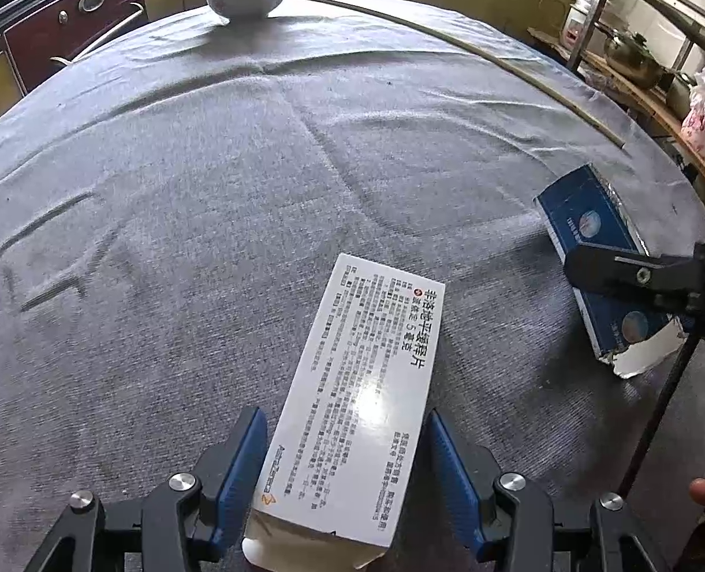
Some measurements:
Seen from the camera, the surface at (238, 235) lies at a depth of 16.6 cm.
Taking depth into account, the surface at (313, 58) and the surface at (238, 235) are 22.5 cm apart.
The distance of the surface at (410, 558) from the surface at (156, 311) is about 14.6 cm.
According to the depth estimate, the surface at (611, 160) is 25.6 cm from the camera.
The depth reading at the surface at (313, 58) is 28.4 cm.
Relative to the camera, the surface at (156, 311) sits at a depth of 14.1 cm.
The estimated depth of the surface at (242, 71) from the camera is 26.6 cm.
